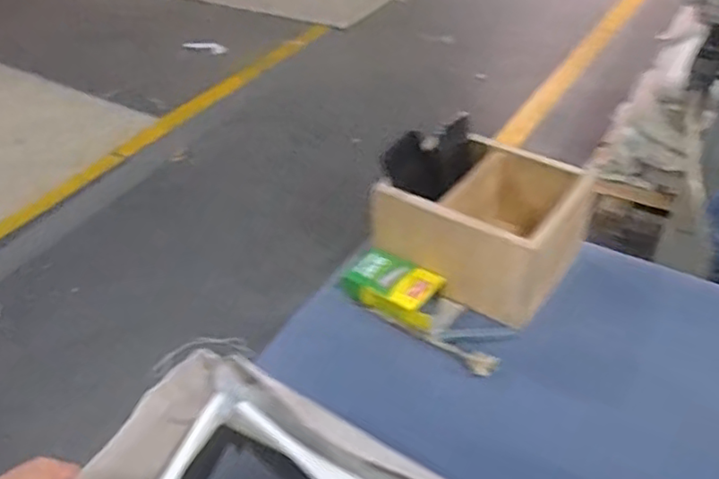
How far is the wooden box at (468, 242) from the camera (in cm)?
87.2
